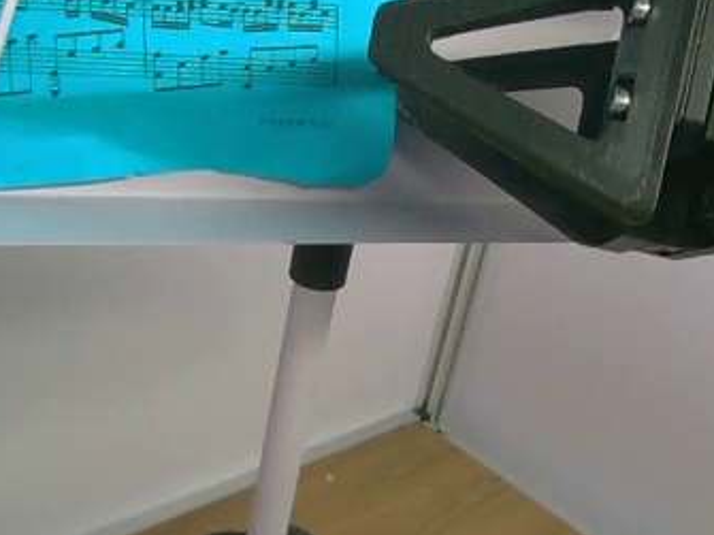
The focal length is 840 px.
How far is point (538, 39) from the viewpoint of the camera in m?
0.27

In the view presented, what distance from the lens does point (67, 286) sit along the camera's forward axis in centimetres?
65.9

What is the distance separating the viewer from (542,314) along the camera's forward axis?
957 mm

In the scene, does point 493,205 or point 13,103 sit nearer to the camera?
point 13,103

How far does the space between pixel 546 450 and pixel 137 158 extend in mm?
807

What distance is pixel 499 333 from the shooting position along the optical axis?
1006 mm

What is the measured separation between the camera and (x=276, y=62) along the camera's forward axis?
0.26m

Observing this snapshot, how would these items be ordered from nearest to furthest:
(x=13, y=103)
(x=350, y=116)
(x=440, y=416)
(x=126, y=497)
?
(x=13, y=103)
(x=350, y=116)
(x=126, y=497)
(x=440, y=416)

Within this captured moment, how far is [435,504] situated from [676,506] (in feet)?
0.85

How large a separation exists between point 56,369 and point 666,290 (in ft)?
1.90

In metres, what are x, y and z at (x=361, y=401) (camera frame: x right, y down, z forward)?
(0.007, 0.158, 0.986)

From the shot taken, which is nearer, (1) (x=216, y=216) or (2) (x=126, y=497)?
(1) (x=216, y=216)

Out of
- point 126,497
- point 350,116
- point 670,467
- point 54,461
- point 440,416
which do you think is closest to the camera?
point 350,116

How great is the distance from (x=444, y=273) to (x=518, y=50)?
0.74 metres

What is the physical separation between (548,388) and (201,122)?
77.2 cm

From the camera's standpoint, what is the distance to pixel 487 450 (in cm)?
104.0

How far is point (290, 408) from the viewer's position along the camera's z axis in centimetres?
37.8

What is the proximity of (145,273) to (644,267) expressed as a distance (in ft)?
1.63

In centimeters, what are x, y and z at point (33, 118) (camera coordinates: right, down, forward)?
(-9.1, -4.2, 25.1)

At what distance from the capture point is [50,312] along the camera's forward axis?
65.8cm

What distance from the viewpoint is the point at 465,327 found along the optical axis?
1.04 meters

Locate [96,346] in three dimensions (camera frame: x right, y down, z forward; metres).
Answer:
(-0.207, 0.064, 0.701)

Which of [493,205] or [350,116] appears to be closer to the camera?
[350,116]
